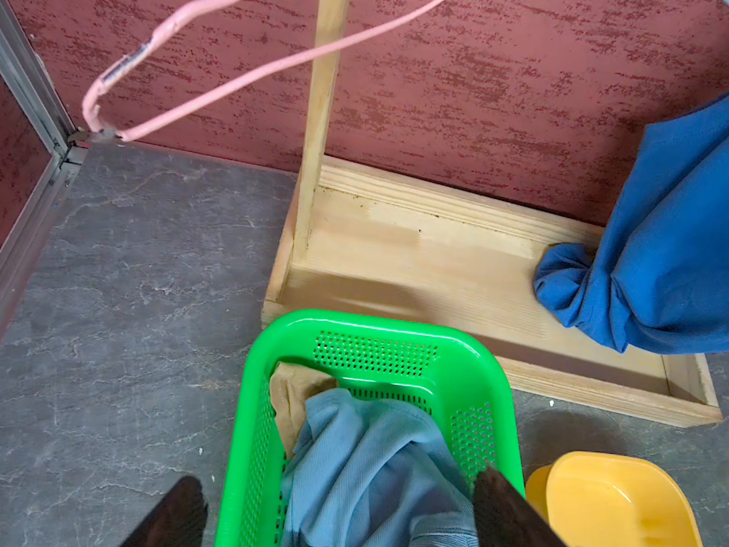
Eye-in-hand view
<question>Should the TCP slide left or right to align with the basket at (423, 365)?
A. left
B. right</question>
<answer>B.</answer>
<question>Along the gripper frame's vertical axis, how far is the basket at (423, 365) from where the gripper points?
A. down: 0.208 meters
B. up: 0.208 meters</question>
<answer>A.</answer>
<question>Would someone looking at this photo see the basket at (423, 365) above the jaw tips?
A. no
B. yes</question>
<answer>B.</answer>
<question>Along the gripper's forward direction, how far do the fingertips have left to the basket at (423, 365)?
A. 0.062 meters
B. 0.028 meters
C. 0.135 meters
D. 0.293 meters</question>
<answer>D.</answer>
